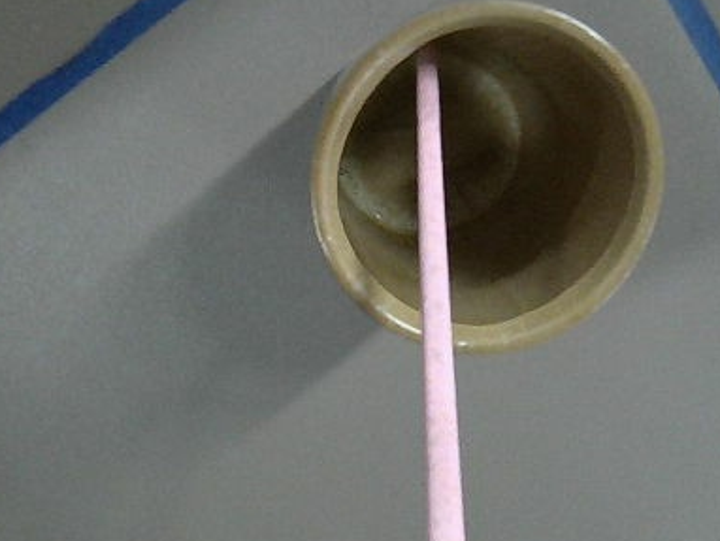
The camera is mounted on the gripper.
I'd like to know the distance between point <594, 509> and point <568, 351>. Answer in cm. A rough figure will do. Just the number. 7
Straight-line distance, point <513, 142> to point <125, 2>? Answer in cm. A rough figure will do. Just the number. 15
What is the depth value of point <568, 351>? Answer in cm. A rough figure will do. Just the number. 35
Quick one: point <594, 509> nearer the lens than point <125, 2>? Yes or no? No.
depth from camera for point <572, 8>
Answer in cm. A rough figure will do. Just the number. 32
